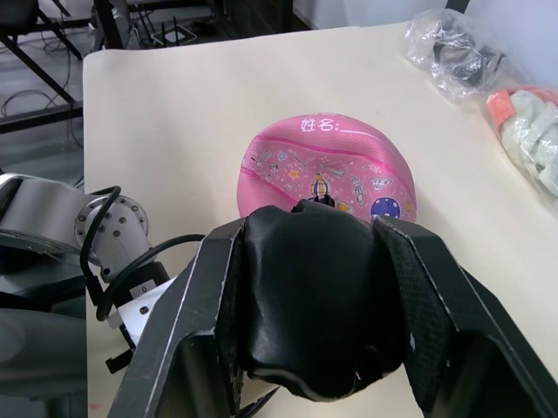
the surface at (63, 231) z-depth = 286mm
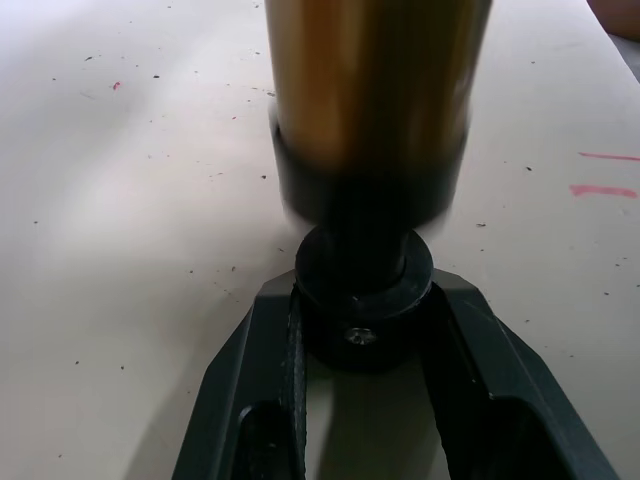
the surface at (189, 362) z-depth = 90mm
